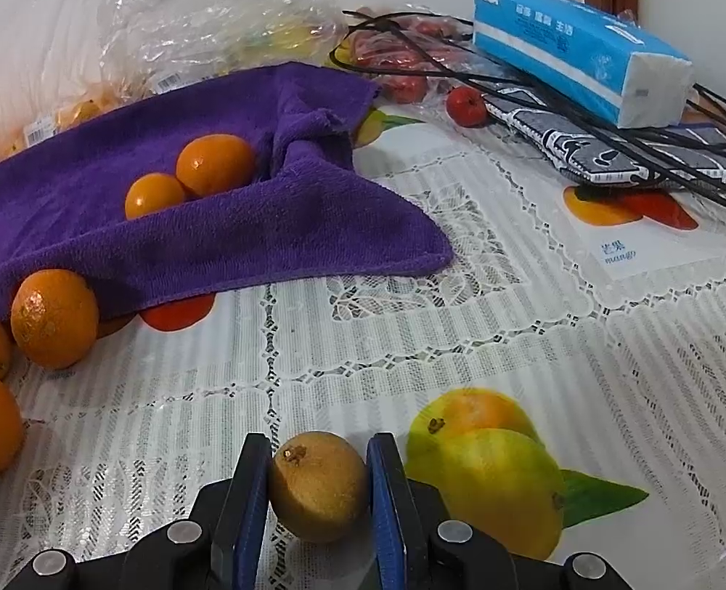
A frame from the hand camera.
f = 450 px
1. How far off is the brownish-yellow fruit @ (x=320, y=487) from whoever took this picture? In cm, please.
approximately 9.7 centimetres
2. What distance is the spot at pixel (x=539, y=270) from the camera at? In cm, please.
approximately 17.0 centimetres
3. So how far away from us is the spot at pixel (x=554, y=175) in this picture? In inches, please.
approximately 8.6 inches
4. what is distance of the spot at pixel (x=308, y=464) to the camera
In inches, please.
approximately 4.0 inches
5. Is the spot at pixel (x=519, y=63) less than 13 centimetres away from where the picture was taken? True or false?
false
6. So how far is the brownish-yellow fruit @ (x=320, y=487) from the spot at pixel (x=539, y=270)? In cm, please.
approximately 12.2 centimetres
